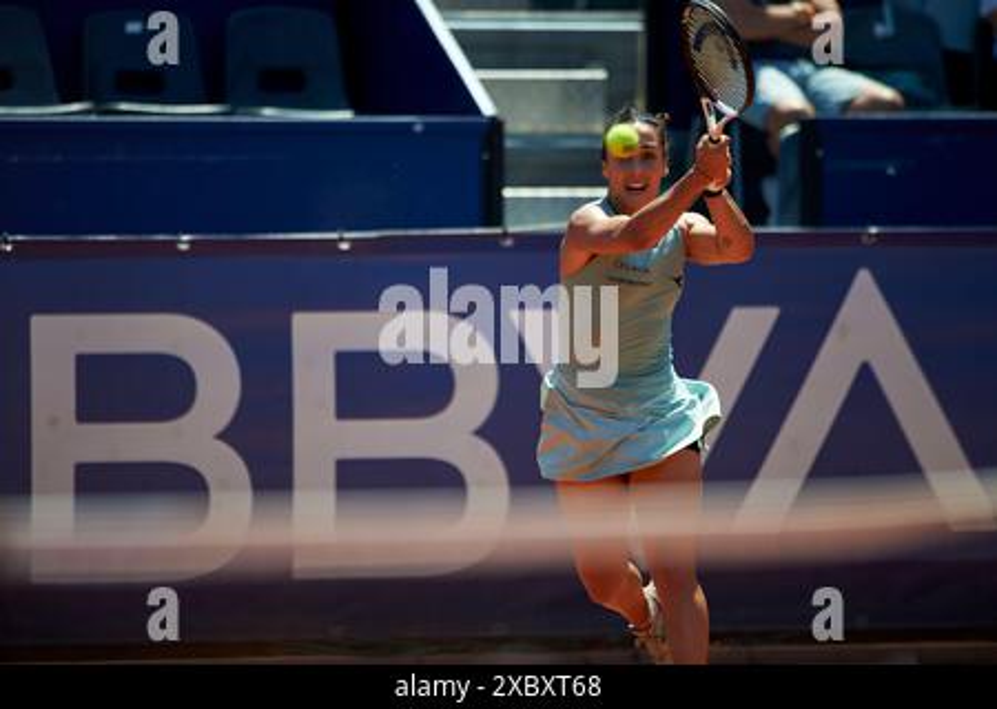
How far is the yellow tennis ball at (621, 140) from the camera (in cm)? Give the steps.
Edge pixels: (604, 140), (640, 140)
Actual size ≈ 9.2 cm
Size in the image = 640 − 604 = 36 px
Focal length ≈ 4350 px
Depth = focal length × actual size / size in the image = 4350 × 9.2 / 36 = 1111.7 cm
